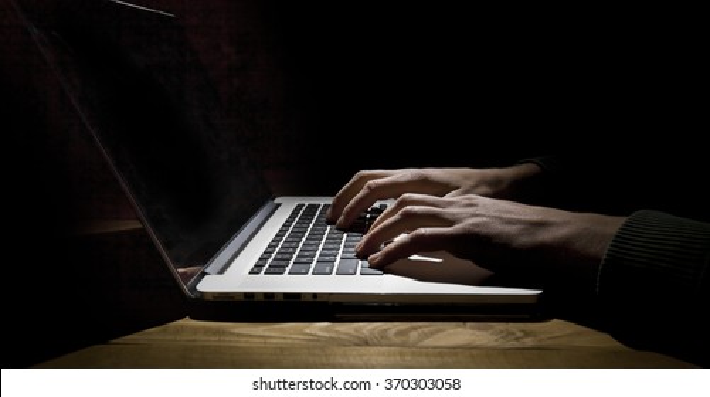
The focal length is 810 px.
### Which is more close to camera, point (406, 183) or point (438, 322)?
Point (438, 322)

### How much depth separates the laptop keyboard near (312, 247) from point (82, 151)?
About 24.0 cm

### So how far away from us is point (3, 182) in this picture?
About 62.8 cm

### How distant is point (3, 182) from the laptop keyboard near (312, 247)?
About 24.8 cm

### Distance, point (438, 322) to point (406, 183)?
About 23.2 cm

